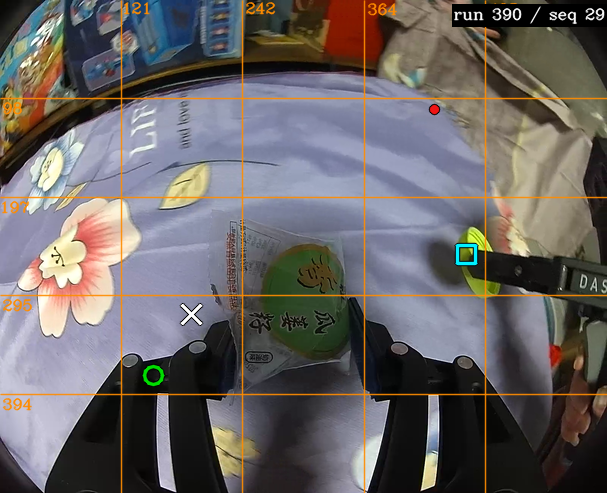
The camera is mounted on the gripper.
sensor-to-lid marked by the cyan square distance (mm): 131
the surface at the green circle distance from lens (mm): 63
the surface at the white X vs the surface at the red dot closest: surface at the white X
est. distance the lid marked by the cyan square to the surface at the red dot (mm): 303
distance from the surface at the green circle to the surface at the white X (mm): 88
